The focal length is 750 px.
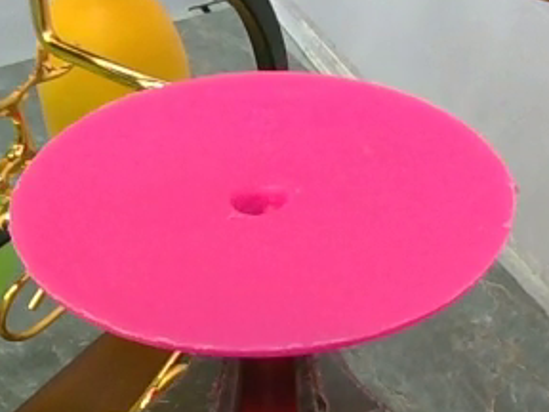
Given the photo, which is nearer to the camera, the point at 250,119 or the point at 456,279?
the point at 456,279

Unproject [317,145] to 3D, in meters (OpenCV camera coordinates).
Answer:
(0.007, -0.010, 0.123)

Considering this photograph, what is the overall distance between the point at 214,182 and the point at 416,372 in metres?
0.341

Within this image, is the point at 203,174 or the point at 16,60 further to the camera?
the point at 16,60

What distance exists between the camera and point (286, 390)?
115 millimetres

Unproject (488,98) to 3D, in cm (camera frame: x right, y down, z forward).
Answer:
(13.4, -6.7, 46.8)

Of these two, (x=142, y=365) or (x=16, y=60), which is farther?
(x=16, y=60)

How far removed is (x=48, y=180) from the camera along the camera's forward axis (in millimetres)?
115

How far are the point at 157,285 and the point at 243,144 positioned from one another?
0.035m

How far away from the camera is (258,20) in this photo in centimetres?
26.8

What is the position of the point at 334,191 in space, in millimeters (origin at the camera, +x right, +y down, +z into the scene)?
(9, -2, 113)

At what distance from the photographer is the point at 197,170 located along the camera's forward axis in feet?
0.388

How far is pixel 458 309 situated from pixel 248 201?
14.68 inches

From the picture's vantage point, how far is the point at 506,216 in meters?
0.106

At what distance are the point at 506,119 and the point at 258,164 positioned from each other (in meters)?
0.371

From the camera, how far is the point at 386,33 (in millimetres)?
561

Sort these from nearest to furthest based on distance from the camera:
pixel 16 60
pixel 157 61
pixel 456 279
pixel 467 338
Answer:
pixel 456 279
pixel 157 61
pixel 467 338
pixel 16 60

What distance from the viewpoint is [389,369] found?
43.1 centimetres

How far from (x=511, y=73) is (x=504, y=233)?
1.199ft

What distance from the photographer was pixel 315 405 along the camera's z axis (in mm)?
96

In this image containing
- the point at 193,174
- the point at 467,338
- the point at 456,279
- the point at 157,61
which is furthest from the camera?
the point at 467,338

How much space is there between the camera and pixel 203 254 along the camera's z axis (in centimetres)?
10.2

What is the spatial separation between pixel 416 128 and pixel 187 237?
4.5 centimetres
